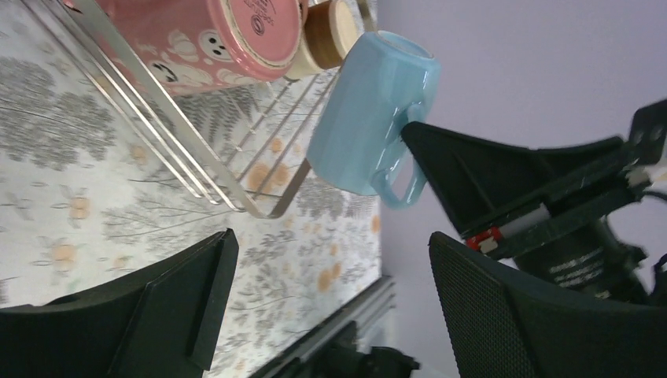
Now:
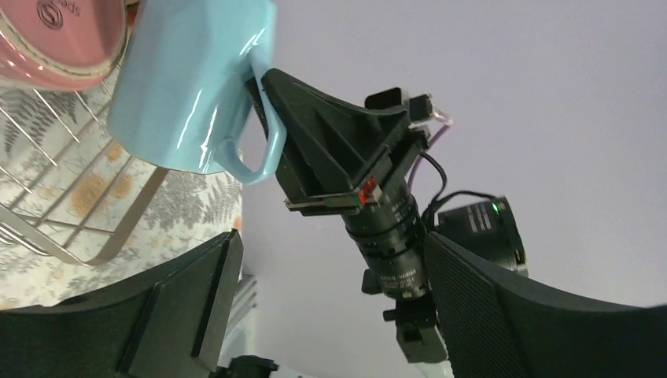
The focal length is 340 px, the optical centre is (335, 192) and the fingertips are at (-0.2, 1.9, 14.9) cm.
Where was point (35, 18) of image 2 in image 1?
[250, 28]
